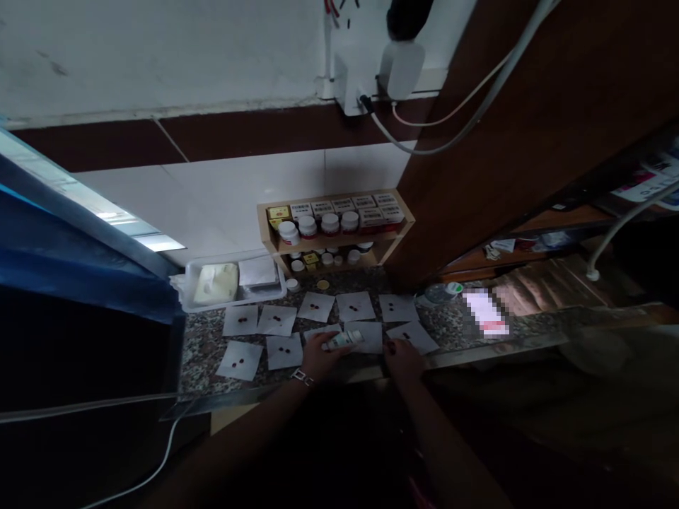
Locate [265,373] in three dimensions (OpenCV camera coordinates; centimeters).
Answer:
(-18.1, 38.6, 54.2)

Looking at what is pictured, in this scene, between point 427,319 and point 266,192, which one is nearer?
point 266,192

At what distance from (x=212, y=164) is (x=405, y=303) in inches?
24.32

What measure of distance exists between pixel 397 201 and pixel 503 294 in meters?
0.49

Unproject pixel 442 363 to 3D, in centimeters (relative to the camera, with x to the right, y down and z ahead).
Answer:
(26.3, 37.0, 59.7)

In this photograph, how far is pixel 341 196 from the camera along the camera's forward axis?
464mm

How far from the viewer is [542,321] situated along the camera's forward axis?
0.66 metres

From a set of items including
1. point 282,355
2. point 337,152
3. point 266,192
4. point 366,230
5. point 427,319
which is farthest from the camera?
point 427,319

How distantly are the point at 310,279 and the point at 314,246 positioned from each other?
0.22 meters

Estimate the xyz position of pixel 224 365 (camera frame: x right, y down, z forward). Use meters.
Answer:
(-0.286, 0.367, 0.544)

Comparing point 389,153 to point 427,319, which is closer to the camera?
point 389,153

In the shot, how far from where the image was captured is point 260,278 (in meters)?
0.63

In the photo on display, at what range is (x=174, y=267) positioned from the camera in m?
0.64

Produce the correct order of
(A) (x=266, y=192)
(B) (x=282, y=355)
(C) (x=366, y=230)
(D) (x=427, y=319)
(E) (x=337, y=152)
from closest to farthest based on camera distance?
1. (E) (x=337, y=152)
2. (A) (x=266, y=192)
3. (C) (x=366, y=230)
4. (B) (x=282, y=355)
5. (D) (x=427, y=319)

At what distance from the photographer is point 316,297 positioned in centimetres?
64.1

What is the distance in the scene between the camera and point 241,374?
537mm

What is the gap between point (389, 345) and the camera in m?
0.58

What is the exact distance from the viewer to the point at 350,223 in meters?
0.45

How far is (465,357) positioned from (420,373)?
180mm

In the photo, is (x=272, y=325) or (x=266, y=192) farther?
(x=272, y=325)

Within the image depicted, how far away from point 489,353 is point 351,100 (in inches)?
30.98

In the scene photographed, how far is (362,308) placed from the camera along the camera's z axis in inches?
24.82

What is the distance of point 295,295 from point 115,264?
41.7 cm
